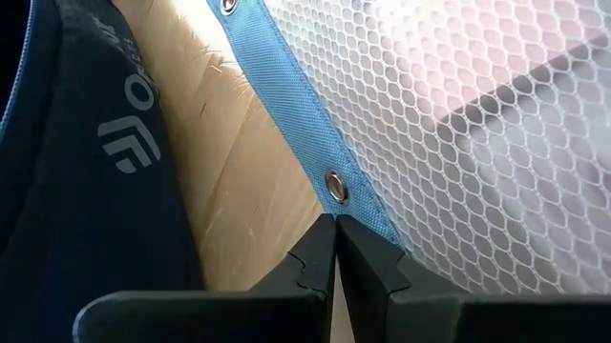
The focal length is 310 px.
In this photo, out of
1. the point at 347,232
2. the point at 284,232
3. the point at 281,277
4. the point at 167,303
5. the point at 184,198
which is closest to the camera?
the point at 167,303

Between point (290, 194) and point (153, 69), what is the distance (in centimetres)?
12.6

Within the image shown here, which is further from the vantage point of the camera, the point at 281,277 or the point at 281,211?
the point at 281,211

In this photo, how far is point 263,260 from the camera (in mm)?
123

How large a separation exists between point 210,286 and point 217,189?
0.043 m

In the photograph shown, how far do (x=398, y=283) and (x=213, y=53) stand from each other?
0.145 metres

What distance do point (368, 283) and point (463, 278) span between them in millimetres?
41

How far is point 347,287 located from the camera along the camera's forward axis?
0.089m

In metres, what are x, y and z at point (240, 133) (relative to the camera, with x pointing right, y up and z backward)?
(-0.031, 0.019, -0.141)

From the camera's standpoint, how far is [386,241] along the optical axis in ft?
0.266

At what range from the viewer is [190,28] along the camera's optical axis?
16.9cm

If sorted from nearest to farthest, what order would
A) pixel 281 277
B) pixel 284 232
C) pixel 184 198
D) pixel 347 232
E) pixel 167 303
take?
pixel 167 303
pixel 281 277
pixel 347 232
pixel 284 232
pixel 184 198

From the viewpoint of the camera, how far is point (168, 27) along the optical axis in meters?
0.180

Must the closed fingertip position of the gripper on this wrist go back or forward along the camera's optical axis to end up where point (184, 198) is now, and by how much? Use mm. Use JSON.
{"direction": "forward", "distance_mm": 45}

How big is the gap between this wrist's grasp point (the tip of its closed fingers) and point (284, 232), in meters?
0.022

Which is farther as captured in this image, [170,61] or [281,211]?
[170,61]

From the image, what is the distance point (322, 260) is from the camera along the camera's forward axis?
2.73 inches

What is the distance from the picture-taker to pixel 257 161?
13.2 cm

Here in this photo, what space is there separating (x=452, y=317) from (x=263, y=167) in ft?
0.332

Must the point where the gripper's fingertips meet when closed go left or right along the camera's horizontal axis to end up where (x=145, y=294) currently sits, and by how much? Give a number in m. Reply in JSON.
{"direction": "left", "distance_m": 0.028}

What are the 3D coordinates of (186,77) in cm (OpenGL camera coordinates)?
(-6.5, 5.2, -16.5)

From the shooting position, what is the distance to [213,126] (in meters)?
0.150

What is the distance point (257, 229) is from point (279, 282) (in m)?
0.069

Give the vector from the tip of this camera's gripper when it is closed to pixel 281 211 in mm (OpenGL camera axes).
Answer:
(-21, 5, -12)

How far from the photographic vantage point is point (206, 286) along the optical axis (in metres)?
0.137

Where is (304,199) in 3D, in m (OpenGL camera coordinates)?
(-0.001, -0.009, -0.120)
